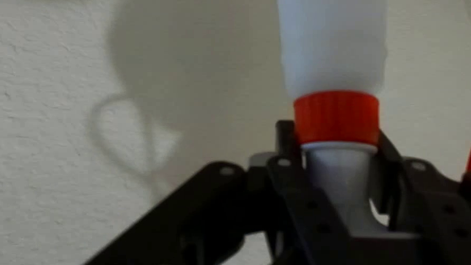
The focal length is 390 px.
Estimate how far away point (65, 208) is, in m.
0.29
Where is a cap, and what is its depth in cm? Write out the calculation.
Position in the image: (336, 114)
Edges: (295, 116), (378, 118)
Apparent span = sqrt((378 - 295)**2 + (118 - 116)**2) = 83 px
Real span ~ 3.2 cm
Distance = focal length * real span / apparent span = 390 * 3.2 / 83 = 15.0 cm
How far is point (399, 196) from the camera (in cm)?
12.7
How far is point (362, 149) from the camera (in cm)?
14.4
